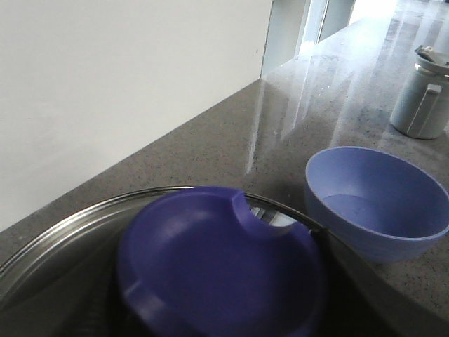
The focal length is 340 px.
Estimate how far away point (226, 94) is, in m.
0.649
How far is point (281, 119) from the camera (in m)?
0.604
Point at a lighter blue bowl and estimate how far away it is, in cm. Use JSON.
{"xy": [377, 201], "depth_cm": 42.4}
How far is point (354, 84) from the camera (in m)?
0.778
